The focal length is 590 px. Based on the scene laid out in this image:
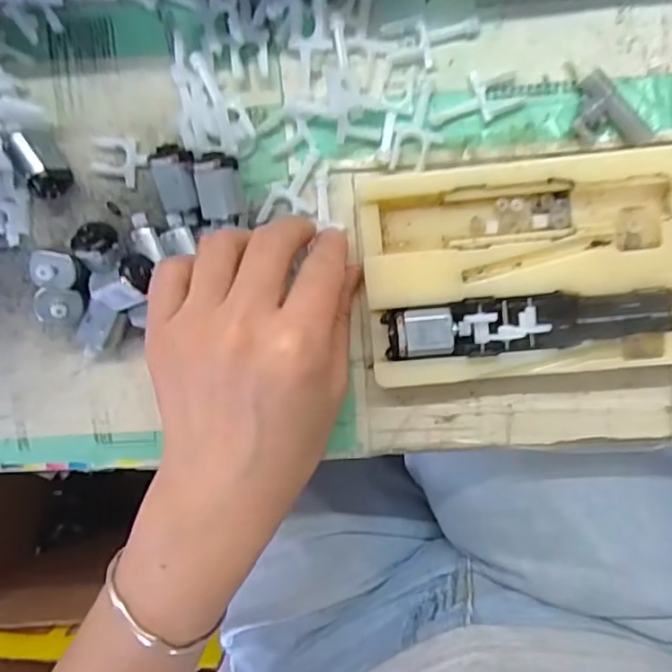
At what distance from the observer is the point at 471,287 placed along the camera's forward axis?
24.9cm

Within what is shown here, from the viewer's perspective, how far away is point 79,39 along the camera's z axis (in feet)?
0.922

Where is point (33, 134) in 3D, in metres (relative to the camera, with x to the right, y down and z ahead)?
(-0.132, -0.088, 0.277)

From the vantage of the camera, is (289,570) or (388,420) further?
(289,570)

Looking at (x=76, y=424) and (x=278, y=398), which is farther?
(x=76, y=424)

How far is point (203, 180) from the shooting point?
25.7 centimetres

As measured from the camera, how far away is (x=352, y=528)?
1.270 ft

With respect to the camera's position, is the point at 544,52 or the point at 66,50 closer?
the point at 544,52

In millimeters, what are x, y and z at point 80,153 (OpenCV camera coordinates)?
(-115, -82, 284)

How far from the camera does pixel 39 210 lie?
290 millimetres

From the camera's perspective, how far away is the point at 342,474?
1.281ft

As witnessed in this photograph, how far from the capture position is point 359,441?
280mm

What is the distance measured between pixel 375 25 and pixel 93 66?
0.128 metres

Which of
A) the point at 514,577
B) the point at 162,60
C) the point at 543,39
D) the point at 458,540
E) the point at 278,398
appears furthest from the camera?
the point at 458,540

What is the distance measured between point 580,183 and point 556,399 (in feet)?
0.317

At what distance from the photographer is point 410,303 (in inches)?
9.95

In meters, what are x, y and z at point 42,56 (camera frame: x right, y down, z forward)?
(-0.130, -0.125, 0.283)

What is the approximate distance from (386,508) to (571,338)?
0.205m

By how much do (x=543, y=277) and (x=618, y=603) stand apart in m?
0.188

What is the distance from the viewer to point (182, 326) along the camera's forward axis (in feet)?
0.721

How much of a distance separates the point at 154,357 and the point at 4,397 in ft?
0.395

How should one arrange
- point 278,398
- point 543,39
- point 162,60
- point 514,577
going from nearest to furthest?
point 278,398 < point 543,39 < point 162,60 < point 514,577

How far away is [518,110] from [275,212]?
11.7 cm
